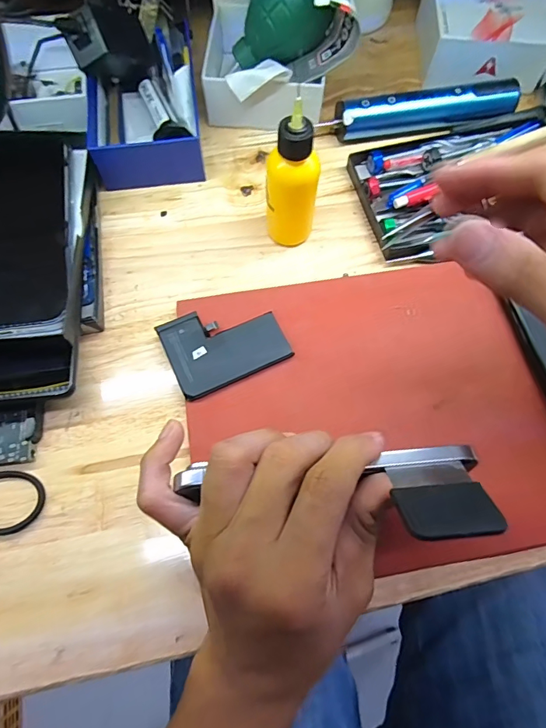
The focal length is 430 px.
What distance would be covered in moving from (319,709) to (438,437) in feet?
0.82

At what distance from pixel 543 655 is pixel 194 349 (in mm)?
385

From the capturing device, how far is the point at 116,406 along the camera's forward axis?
287mm

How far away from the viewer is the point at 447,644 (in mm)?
399

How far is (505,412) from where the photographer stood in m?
0.28

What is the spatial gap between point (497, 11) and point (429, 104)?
112 millimetres

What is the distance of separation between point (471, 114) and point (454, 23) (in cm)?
7.7

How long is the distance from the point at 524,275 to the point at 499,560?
0.18m

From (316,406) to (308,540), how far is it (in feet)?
0.41

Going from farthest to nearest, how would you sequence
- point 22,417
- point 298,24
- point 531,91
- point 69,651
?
point 531,91 → point 298,24 → point 22,417 → point 69,651

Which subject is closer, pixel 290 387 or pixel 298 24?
pixel 290 387

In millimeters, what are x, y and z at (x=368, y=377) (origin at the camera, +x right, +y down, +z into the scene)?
(63, 9, 286)

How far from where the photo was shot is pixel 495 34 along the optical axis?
1.184 feet

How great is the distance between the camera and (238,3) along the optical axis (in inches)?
14.80

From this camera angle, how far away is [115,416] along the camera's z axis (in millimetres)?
284

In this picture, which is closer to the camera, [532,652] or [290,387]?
[290,387]

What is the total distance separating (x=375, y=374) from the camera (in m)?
0.29

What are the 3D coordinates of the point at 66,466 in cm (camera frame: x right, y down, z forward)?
(-12.9, 6.4, 27.1)

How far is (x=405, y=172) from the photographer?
13.69 inches

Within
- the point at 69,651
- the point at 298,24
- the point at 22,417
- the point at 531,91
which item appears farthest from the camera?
the point at 531,91

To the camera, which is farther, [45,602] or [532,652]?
[532,652]

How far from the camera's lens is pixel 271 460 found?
0.18 metres

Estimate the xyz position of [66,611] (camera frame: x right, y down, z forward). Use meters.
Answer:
(-0.115, 0.138, 0.243)
